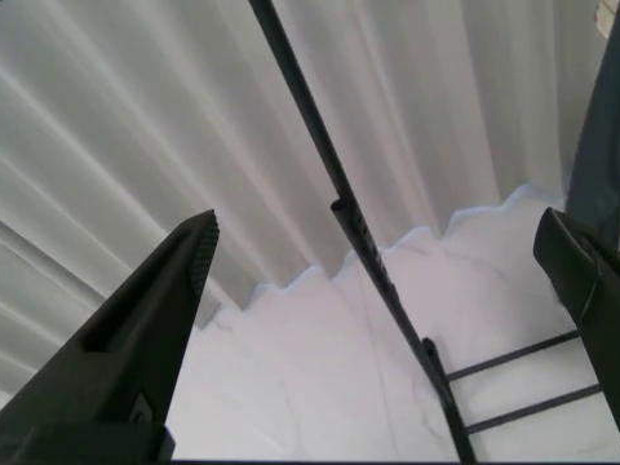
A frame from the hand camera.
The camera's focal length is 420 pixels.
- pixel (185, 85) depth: 112.7 cm
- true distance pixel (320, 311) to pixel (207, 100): 77.4 cm
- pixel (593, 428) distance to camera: 87.9 cm
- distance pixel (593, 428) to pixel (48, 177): 152.1 cm
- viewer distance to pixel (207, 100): 114.7 cm
